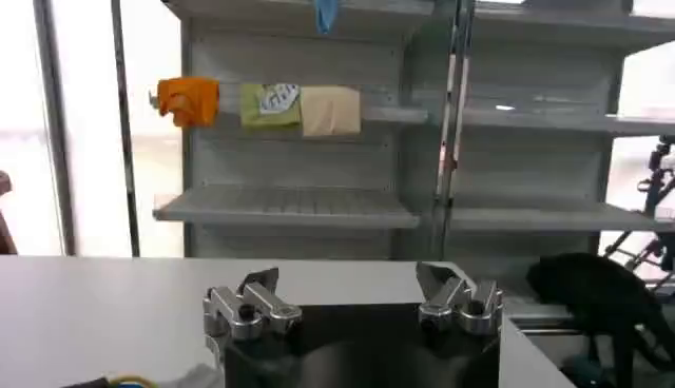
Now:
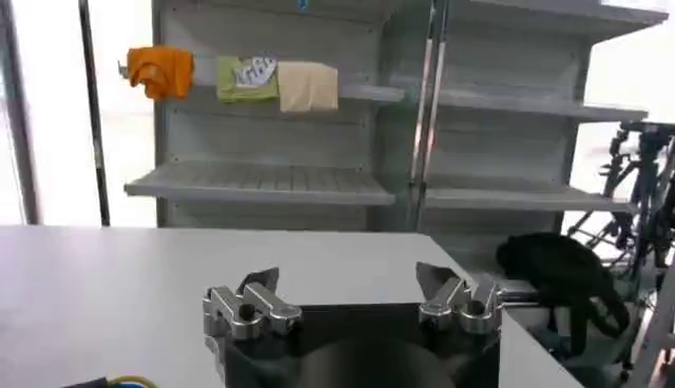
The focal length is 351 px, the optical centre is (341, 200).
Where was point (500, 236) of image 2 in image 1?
[531, 258]
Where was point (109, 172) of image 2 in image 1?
[139, 197]
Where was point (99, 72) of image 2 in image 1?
[131, 103]
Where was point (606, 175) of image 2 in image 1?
[647, 191]
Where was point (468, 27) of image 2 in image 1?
[491, 45]
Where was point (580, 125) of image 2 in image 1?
[615, 141]
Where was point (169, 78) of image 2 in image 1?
[196, 107]
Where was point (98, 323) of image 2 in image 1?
[121, 361]
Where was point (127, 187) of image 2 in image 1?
[155, 211]
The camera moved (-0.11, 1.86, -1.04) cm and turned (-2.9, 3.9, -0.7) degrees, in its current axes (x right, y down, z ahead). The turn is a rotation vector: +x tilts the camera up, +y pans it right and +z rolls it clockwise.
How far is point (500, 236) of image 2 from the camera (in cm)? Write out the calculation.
In image 1: (531, 258)
Lens distortion: small
Corrected for the turn = (531, 258) rotated by (2.9, -3.9, 0.7) degrees = (499, 240)
Parallax in y = 240 - 236 = 4 px, too small to triangulate
Estimated depth ≈ 175.1 cm
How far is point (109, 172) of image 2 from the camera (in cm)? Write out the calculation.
In image 1: (139, 197)
Lens distortion: small
Corrected for the turn = (139, 197) rotated by (2.9, -3.9, 0.7) degrees = (106, 176)
Parallax in y = 176 - 172 = 4 px, too small to triangulate
Estimated depth ≈ 165.9 cm
